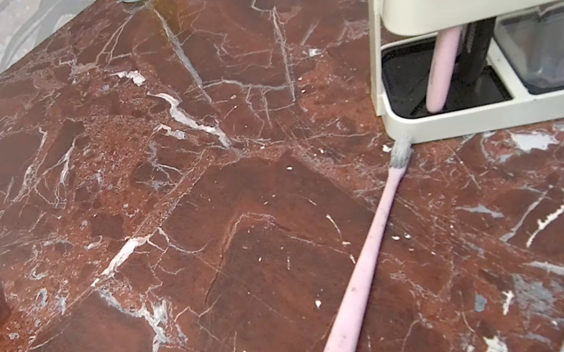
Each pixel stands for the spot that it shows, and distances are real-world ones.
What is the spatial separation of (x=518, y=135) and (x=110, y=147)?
307 millimetres

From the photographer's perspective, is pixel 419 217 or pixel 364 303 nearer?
pixel 364 303

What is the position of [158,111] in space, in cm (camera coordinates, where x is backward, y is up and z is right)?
(-38.5, 5.8, -12.0)

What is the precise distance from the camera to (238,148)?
335mm

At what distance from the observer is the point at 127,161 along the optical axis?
0.351 m

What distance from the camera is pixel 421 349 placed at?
23.0 centimetres

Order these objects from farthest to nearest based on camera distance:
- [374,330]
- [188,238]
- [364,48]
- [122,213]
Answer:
1. [364,48]
2. [122,213]
3. [188,238]
4. [374,330]

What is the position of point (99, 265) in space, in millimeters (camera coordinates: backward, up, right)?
(-289, -62, -136)

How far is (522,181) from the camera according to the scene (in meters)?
0.280

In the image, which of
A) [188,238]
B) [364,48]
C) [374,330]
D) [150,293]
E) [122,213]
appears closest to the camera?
[374,330]

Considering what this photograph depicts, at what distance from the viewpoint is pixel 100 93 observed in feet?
1.396

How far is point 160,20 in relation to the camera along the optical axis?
0.489 m

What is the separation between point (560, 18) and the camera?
316 mm

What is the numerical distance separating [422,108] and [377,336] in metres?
0.146

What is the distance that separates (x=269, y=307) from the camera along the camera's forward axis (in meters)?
0.253

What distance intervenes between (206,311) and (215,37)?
0.283m

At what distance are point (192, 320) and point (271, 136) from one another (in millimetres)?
147

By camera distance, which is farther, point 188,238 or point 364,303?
point 188,238

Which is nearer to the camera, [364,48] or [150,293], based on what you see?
[150,293]

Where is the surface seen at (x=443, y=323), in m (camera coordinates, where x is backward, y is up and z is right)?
(-0.236, -0.070, 0.077)

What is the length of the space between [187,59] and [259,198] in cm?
19.6

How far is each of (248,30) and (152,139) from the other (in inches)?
6.00

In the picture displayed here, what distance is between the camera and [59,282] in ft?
0.938
